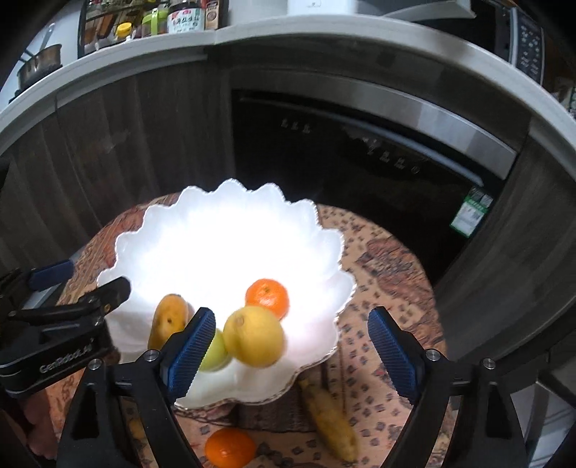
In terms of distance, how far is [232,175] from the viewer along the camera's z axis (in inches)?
24.72

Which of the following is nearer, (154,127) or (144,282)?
(144,282)

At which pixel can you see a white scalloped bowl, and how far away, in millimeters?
[230, 187], 304 millimeters

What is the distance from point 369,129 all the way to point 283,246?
9.50 inches

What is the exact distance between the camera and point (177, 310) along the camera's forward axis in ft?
0.635

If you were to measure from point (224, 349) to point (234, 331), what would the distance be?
0.105ft

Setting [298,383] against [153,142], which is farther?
[153,142]

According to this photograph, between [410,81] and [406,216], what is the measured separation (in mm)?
240

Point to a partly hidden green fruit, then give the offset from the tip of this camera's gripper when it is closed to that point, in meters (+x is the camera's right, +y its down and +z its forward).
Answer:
(215, 354), offset (-0.068, 0.058, 0.044)

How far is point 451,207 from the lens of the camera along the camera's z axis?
0.295m

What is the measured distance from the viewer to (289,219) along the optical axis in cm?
29.0

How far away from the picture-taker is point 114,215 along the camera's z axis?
0.397 m

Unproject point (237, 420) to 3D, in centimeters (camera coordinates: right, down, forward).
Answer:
(-5.3, 17.0, 16.5)

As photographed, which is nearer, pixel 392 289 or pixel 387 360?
pixel 387 360

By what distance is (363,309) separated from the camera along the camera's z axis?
0.257 meters

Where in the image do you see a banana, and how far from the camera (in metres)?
[331, 421], 0.150 metres

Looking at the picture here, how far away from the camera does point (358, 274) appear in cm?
29.2

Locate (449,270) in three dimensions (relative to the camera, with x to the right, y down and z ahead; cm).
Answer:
(31.6, 4.5, 35.9)

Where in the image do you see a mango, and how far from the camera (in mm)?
[167,320], 180 mm

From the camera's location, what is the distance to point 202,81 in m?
0.393

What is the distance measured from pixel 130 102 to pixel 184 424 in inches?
21.35

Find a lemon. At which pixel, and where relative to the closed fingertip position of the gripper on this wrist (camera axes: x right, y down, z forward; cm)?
[253, 336], offset (-3.0, 3.4, 3.5)
